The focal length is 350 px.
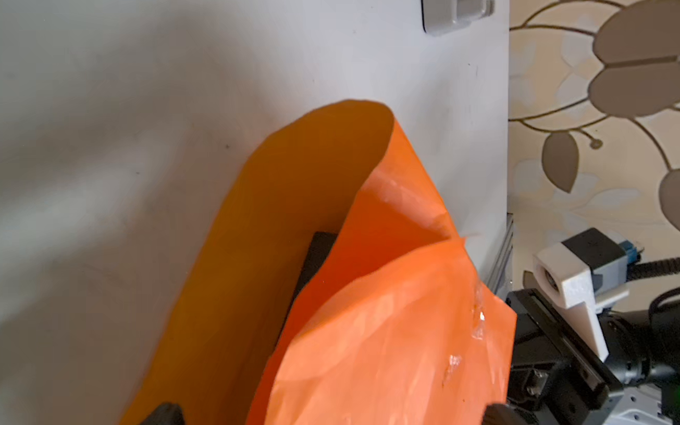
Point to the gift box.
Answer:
(318, 265)

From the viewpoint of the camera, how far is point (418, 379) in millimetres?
126

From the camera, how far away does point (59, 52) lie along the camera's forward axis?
0.318 ft

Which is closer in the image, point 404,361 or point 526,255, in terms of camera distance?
point 404,361

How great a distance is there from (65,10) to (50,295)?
76mm

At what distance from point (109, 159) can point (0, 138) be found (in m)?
0.025

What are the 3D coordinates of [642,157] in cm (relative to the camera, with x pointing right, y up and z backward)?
(48.1, 8.2, -56.3)

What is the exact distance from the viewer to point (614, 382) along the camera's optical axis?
249mm

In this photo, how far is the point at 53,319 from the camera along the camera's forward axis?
0.332 feet

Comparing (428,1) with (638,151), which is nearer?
(428,1)

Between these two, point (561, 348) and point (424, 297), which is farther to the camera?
point (561, 348)

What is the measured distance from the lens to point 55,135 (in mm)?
98

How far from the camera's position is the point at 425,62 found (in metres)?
0.295

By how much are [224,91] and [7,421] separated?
0.393ft

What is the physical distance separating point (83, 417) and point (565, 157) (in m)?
0.721

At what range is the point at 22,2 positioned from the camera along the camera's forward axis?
0.295 feet

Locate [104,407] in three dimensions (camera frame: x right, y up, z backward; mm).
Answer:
(-80, -62, -114)

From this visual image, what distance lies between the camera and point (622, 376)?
0.865ft
